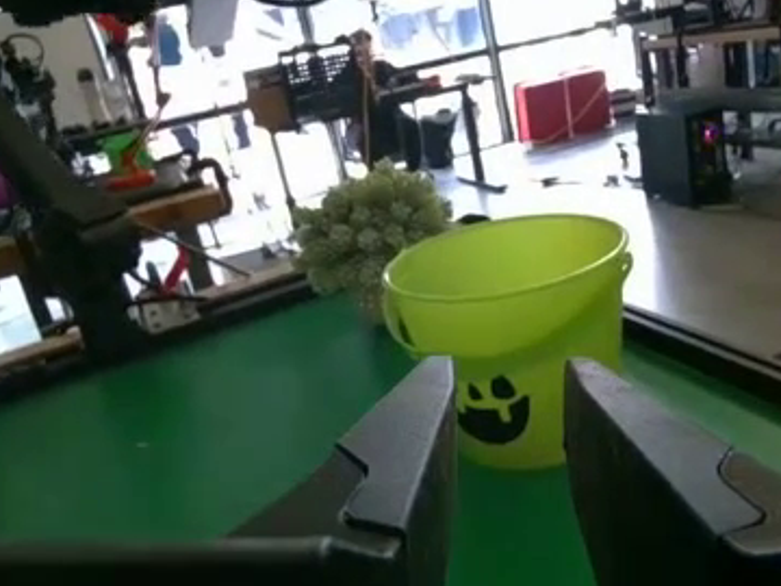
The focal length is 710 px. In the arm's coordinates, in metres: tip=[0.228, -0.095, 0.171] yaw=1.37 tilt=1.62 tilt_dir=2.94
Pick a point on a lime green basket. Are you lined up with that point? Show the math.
Lime green basket: pixel (506, 335)
Going straight down, the gripper lands: below the image
Offset right in the image ≈ -0.001 m
Offset up in the image ≈ 0.206 m
Image right, in the arm's axes = (cos(yaw), sin(yaw)) = (cos(1.37), sin(1.37)) = (0.199, 0.980)
Image up, in the arm's axes = (-sin(yaw), cos(yaw)) = (-0.980, 0.199)
Move = offset right · image right + offset up · image up = -0.001 · (0.199, 0.980) + 0.206 · (-0.980, 0.199) = (-0.202, 0.040) m
New position = tip + move = (0.228, -0.095) + (-0.202, 0.040) = (0.026, -0.055) m
Length of the move = √((-0.202)² + 0.040²) = 0.206 m
Lined up (within 0.02 m)? 0.206 ≥ 0.02, so no
